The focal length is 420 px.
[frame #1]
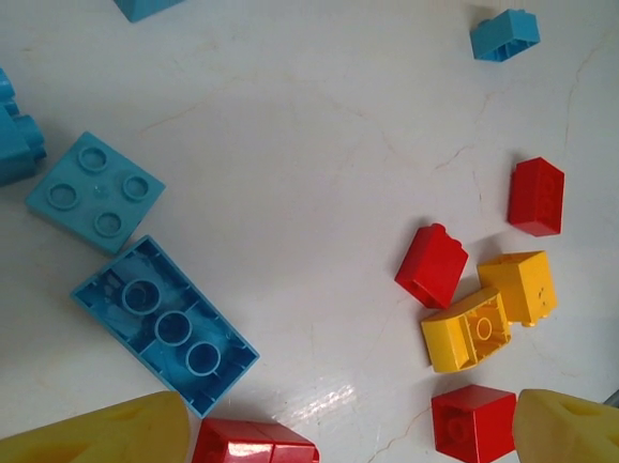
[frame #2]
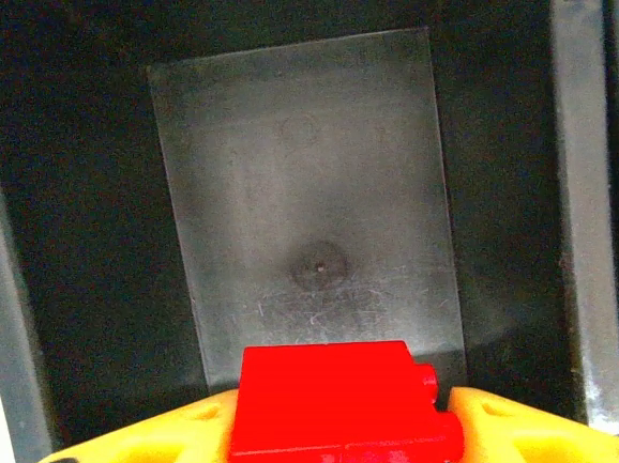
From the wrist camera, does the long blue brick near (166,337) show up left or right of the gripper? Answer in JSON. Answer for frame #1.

{"result": "left"}

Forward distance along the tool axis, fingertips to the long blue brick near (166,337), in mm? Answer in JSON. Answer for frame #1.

{"result_mm": 57}

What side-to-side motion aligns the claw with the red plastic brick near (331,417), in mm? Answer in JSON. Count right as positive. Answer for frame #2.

{"right_mm": -4}

